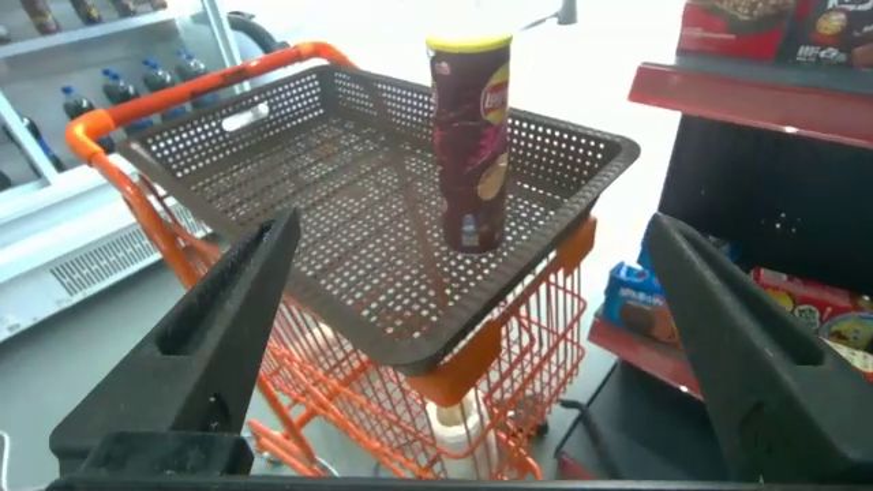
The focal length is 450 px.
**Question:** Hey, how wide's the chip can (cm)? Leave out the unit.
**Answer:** 6.5

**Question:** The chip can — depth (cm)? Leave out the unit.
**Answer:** 38.1

